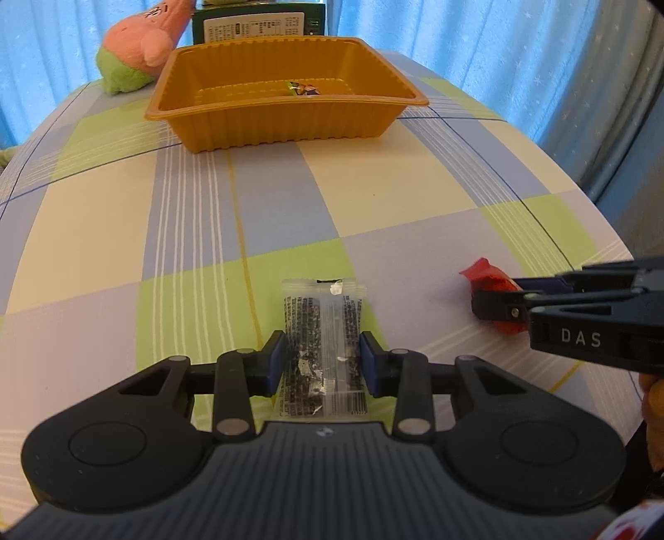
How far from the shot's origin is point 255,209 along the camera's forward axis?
0.238m

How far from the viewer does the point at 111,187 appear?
24.2 centimetres

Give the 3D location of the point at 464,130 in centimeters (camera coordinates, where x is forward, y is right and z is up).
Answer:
(37.1, 19.2, 18.3)

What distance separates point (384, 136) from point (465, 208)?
0.129 meters

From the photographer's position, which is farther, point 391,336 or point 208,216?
point 208,216

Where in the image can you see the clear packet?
(322, 341)

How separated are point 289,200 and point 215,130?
10.2 centimetres

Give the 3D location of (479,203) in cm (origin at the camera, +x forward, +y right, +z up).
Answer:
(27.3, 15.1, 5.8)

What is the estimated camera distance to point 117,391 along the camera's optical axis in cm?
6.5

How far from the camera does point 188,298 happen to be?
0.185 metres

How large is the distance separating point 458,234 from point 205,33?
1.390ft

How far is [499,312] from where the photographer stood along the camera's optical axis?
16.1 cm

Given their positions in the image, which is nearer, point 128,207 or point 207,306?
point 207,306

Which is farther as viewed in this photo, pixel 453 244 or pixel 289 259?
pixel 453 244

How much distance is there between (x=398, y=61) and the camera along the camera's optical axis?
56.7cm

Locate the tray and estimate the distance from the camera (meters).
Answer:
[286,121], 0.268 meters

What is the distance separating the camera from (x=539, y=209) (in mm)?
282

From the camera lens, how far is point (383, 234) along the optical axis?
0.234 m

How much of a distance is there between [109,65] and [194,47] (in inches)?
7.12
